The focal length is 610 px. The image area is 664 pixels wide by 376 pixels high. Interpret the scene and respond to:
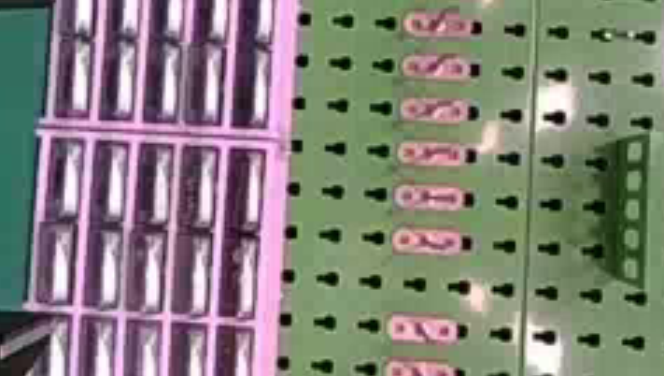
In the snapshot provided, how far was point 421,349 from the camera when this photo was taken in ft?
2.274

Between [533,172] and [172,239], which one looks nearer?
[172,239]

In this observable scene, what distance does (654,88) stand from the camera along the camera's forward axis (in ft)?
2.266

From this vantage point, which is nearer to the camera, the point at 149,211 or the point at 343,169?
the point at 149,211

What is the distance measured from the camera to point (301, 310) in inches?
27.41

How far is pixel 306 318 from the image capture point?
2.283ft

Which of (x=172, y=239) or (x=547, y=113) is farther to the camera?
(x=547, y=113)

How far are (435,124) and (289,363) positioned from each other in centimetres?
31.9

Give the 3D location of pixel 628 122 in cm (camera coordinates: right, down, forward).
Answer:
(33.7, -7.5, 69.1)

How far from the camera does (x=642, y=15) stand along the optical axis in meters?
0.692

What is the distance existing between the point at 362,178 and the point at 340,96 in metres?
0.097

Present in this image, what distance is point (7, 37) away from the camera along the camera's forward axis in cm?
50.0

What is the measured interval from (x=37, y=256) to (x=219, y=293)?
170 mm

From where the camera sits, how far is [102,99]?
21.70 inches

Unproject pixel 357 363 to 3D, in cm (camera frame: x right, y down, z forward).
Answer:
(2.8, 19.7, 69.4)

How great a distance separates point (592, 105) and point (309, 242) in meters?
0.359

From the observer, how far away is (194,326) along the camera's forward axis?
548 millimetres

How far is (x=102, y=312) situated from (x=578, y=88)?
0.559m

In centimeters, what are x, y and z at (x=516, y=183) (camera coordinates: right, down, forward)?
(21.0, -0.5, 69.4)

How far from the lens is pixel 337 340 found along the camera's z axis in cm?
69.6

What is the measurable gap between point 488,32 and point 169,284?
44.8 centimetres
